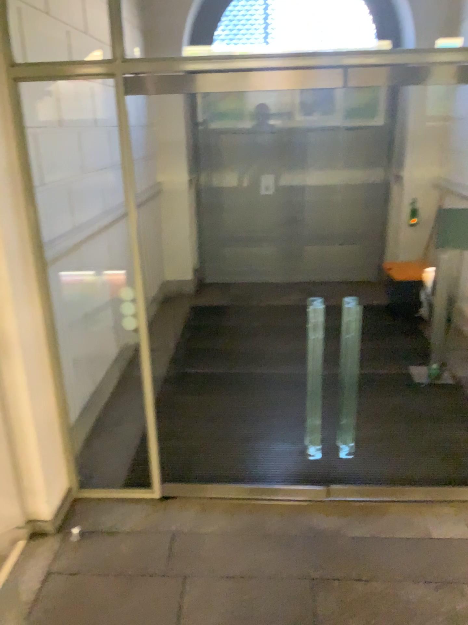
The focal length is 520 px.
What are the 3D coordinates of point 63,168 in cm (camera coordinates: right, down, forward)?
(-131, -106, 405)

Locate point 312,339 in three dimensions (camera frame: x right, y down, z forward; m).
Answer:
(0.52, 0.22, 3.47)

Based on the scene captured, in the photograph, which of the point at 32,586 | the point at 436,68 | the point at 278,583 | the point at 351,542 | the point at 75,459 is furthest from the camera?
the point at 75,459

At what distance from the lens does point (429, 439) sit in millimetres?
4500

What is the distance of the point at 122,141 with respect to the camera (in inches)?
124

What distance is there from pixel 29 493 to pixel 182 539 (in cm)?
108

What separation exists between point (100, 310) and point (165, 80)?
8.22 ft

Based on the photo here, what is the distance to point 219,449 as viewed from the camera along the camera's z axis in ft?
14.6

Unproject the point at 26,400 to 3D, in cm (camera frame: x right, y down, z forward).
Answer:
(-132, 61, 335)

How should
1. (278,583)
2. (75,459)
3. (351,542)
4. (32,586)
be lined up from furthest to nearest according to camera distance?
(75,459) → (351,542) → (278,583) → (32,586)

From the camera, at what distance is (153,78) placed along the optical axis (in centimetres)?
297

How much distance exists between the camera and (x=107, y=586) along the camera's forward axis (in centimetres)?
316

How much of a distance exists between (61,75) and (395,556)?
3548 mm

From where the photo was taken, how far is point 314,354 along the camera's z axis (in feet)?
11.7

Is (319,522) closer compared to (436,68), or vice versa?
(436,68)

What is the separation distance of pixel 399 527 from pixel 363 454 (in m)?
0.86

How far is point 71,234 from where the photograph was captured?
13.9ft

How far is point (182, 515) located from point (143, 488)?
40 centimetres

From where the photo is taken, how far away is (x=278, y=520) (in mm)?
3656

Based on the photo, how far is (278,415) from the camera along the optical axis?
497cm

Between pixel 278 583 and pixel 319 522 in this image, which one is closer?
pixel 278 583

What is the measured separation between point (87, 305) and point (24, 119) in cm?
174
